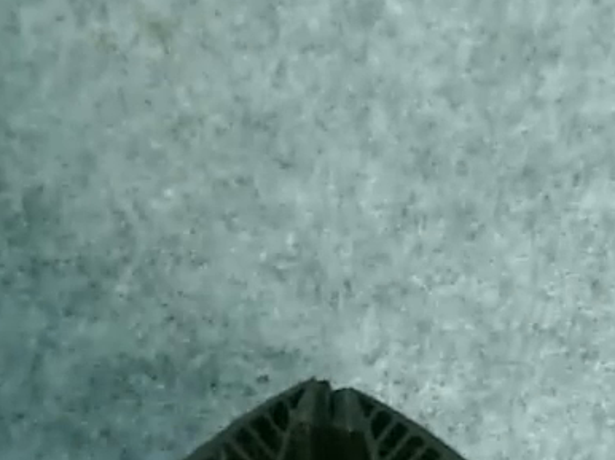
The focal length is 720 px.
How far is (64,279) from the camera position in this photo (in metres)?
0.14

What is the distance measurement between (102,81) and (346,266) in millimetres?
59

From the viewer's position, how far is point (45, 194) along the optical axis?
0.14 metres

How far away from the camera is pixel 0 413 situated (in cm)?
13.6

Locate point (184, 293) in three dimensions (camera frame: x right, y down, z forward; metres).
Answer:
(-0.023, 0.012, 0.139)

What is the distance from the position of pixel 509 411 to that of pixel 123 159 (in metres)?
0.09

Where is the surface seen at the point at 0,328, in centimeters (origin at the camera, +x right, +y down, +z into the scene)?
(-5.6, 1.8, 13.9)

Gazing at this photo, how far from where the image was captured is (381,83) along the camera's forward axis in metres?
0.15

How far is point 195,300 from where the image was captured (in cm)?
13.9

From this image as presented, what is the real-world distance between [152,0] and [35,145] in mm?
36

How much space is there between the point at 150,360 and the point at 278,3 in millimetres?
75

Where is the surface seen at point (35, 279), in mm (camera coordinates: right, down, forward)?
(-50, 9, 141)

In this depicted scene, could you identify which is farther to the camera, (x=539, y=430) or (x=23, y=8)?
(x=23, y=8)

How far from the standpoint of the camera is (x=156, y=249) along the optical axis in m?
0.14

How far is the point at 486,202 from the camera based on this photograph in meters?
0.14

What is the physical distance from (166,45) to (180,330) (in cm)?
5.6

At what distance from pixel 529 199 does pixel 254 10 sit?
6.7cm

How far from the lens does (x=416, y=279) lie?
0.14 m

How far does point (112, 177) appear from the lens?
144mm
